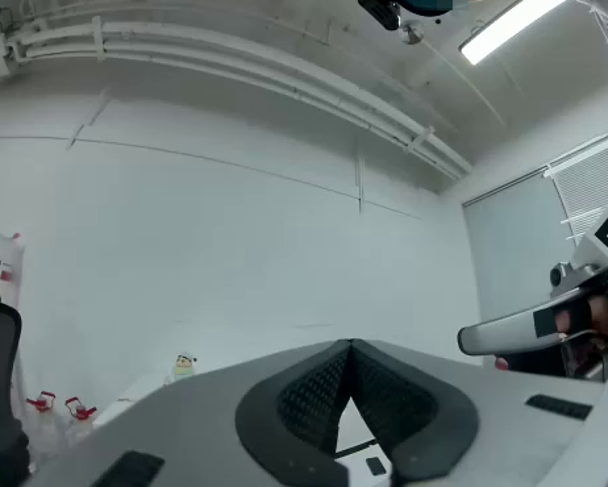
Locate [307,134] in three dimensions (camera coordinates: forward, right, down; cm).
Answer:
(167.5, 0.0, -97.4)

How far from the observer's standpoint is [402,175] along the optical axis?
1.980 m

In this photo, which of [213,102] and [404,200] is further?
[404,200]

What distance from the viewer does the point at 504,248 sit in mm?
1320

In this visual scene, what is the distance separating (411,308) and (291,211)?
1.313 meters

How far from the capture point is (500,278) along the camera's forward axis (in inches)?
52.14

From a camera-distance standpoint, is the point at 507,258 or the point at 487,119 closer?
the point at 507,258

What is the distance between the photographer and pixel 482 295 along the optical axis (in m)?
1.477

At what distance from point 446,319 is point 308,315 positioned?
152.9 cm

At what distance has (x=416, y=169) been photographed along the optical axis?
212.6 cm

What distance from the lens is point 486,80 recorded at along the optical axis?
3.972ft

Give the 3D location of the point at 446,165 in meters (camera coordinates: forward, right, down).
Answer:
(1.686, 1.486, -0.866)

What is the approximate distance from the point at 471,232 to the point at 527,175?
83.8 cm

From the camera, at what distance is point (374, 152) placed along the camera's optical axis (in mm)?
1919

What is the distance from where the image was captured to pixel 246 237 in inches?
50.30

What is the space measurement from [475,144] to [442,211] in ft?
3.028

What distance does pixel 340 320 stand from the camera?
4.312ft

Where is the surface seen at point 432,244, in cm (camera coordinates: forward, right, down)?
(185.5, 137.7, 0.5)

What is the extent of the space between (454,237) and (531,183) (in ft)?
3.284

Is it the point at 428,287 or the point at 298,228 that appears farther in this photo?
the point at 428,287

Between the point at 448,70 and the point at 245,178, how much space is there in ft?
7.659
